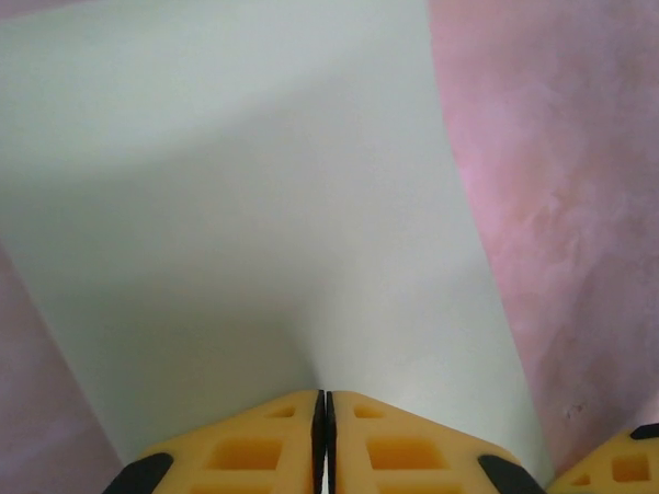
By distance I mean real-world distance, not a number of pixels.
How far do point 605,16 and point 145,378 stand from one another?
6.76 inches

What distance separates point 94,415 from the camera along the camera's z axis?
73 mm

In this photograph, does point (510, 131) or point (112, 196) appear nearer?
point (112, 196)

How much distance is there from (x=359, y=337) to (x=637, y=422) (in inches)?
5.54

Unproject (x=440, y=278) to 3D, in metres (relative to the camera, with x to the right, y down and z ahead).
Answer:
(0.028, 0.008, 0.112)

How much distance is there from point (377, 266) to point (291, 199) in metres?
0.027

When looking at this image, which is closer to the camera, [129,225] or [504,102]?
[129,225]

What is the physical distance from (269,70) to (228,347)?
56mm

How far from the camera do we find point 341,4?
0.306 ft

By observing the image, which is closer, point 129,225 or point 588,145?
point 129,225

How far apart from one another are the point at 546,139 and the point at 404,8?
2.39 inches

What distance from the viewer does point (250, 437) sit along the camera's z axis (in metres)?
0.070

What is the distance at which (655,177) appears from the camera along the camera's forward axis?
165 millimetres

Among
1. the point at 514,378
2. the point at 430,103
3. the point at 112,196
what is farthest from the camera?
the point at 514,378

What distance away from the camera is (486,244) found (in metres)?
0.120

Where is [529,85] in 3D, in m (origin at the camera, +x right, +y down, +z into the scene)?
(0.058, -0.046, 0.125)

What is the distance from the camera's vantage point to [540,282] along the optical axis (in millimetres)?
132

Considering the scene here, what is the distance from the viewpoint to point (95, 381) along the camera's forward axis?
73mm

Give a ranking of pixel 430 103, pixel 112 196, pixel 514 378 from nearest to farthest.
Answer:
1. pixel 112 196
2. pixel 430 103
3. pixel 514 378

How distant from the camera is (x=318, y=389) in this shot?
95 millimetres

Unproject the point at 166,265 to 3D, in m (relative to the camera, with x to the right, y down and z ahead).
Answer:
(-0.030, 0.003, 0.078)

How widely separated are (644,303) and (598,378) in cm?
3.8

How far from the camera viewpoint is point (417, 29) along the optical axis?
0.341 ft
